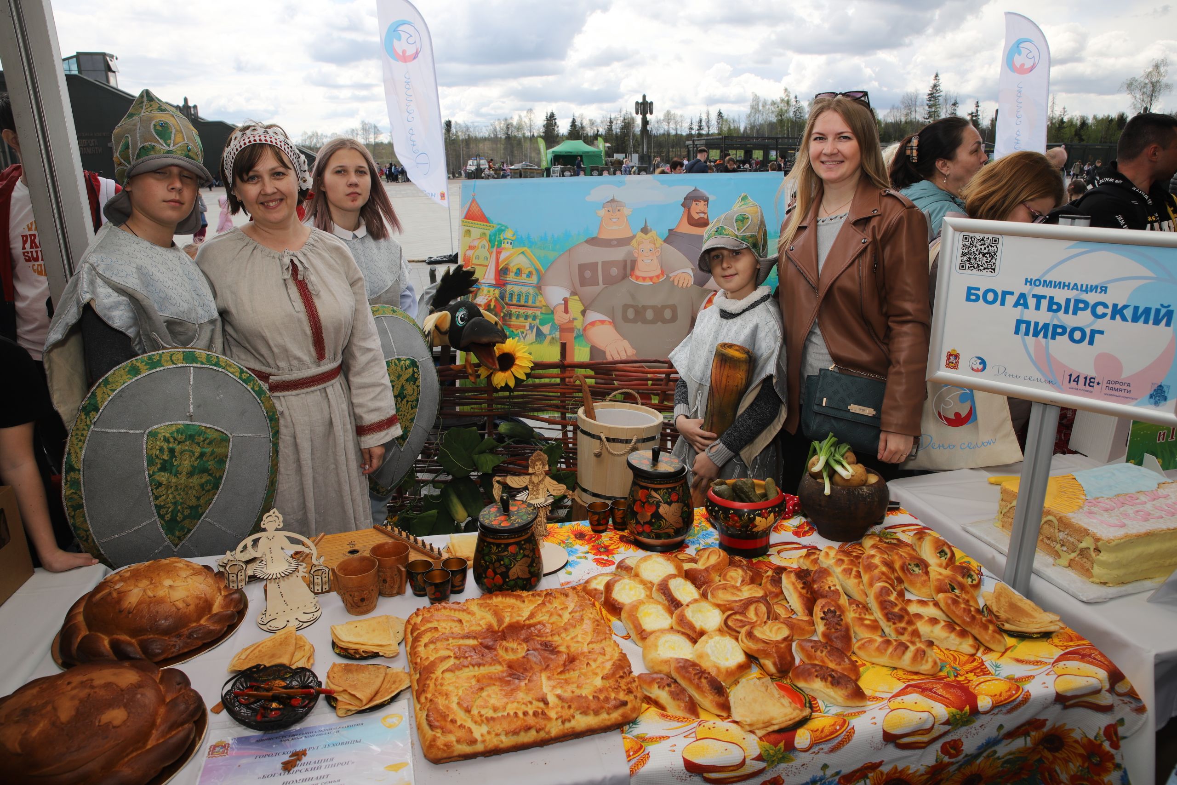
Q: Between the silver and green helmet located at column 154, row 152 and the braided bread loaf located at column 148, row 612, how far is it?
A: Around 1030 millimeters.
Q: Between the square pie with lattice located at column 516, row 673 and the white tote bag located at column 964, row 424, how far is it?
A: Around 1465 millimeters.
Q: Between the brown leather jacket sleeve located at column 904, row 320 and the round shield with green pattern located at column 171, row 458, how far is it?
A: Around 1711 millimeters.
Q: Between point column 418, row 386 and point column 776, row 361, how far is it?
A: Around 1047 millimeters.
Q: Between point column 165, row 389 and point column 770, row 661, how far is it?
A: Around 1303 millimeters.
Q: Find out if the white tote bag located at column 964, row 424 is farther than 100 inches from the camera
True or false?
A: false
